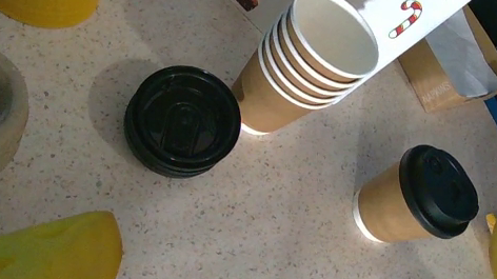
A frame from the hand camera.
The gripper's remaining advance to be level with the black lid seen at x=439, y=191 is 22 cm.
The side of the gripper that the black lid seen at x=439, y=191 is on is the right.
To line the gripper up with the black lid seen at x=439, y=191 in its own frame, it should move 12 cm right and 18 cm down.
